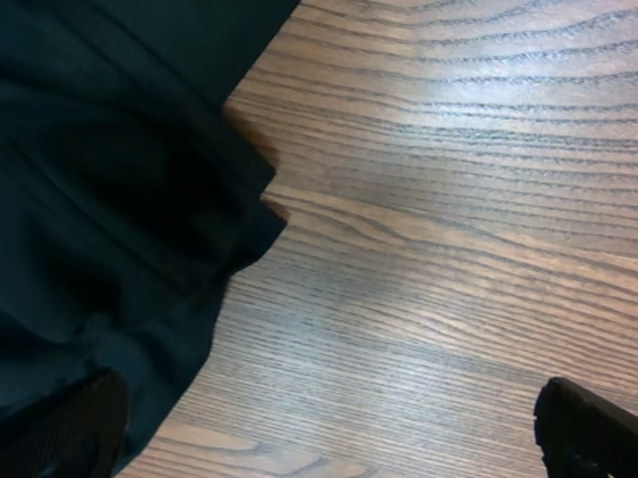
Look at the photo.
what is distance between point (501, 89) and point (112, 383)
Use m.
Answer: The distance is about 0.19 m.
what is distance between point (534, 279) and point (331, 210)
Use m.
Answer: The distance is about 0.11 m.
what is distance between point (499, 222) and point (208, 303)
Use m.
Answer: The distance is about 0.15 m.
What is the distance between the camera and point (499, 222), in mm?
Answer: It's 207 mm away.
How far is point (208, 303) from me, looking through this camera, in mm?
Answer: 227 mm, roughly.
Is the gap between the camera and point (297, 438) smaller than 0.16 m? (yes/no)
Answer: No.
